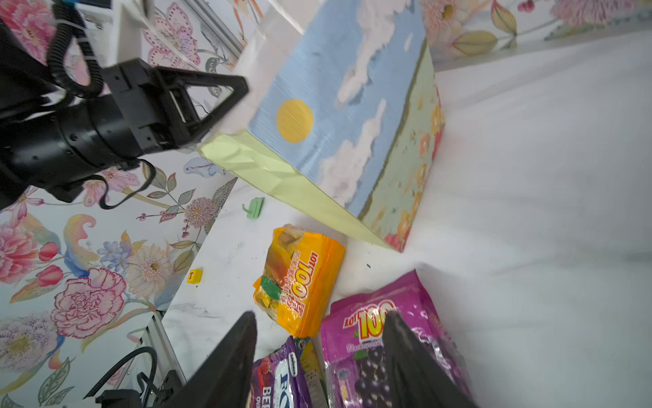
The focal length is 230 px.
Question: Which sideways direction, as seen in the image, moves the gripper toward the purple-red packet at [351, 327]?
1: left 2: right
Answer: 2: right

Question: Determine whether the purple grape packet at [279, 387] must be displaced right or left in the image frame to align with the gripper.
1: right 2: left
Answer: 1: right

Question: In the displayed image, does the purple grape packet at [279, 387] lie down or up relative to the orange-yellow packet at [295, 284]?
1: up 2: down
Answer: 2: down

Question: Which way do you shift the gripper sideways to widen the gap between it and the orange-yellow packet at [295, 284]?
1: left 2: right
Answer: 2: right

Question: If the goal is to widen the gap to the purple-red packet at [351, 327], should the gripper travel up or down in the image?
1: down 2: up
Answer: 2: up

